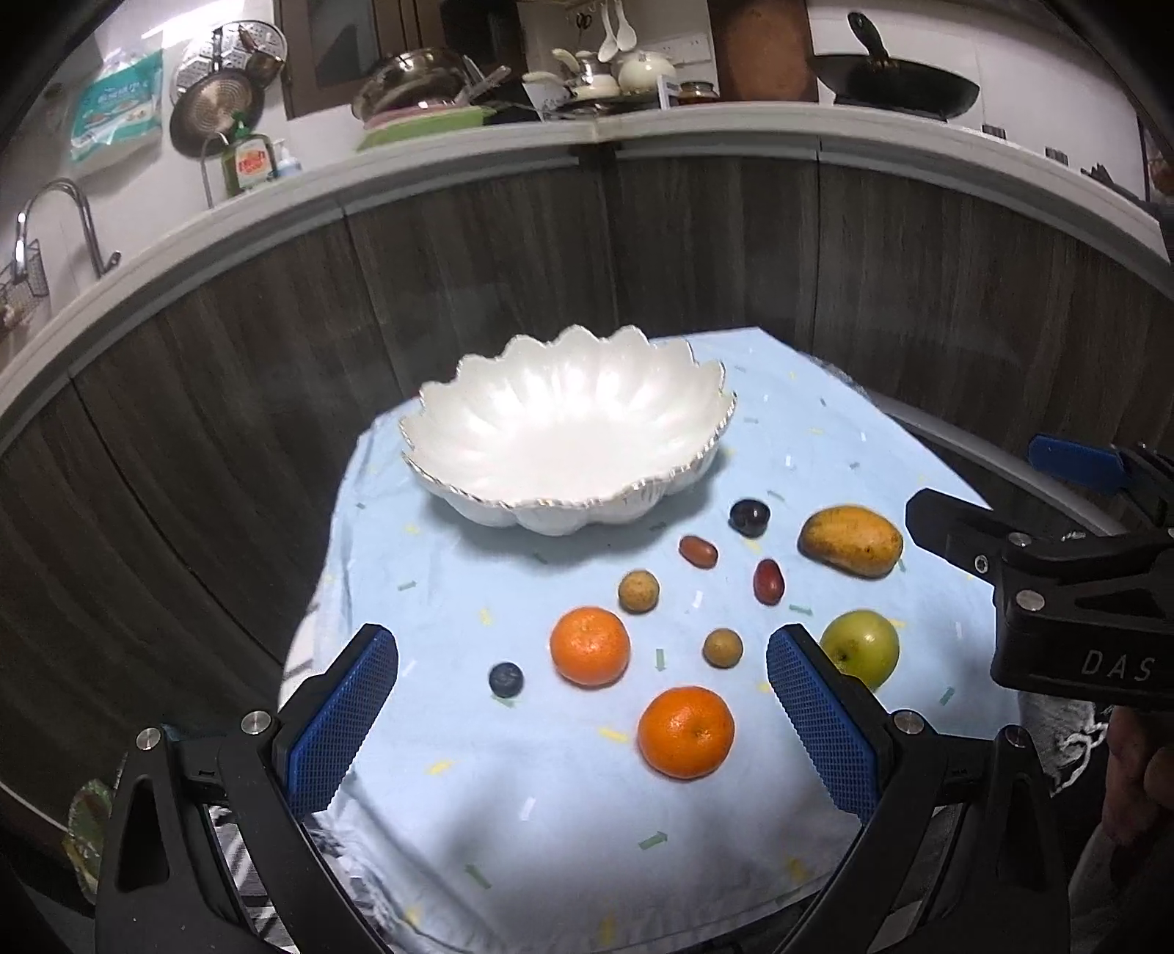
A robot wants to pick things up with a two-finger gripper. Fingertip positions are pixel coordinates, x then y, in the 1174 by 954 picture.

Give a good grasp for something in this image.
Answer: [[721, 682], [724, 624]]

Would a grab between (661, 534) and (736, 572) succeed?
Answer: Yes

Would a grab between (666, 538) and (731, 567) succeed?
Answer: Yes

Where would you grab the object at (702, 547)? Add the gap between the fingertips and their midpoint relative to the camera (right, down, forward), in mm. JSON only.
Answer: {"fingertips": [[664, 535], [734, 569]], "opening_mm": 57, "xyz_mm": [80, 37, 302]}

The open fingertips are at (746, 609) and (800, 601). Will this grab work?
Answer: No

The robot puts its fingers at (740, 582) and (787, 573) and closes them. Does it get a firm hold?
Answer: Yes

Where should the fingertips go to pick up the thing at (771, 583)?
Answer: [[738, 589], [794, 579]]

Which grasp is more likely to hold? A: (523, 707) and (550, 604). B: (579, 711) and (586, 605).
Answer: B

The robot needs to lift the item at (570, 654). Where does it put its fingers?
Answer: [[537, 667], [646, 641]]

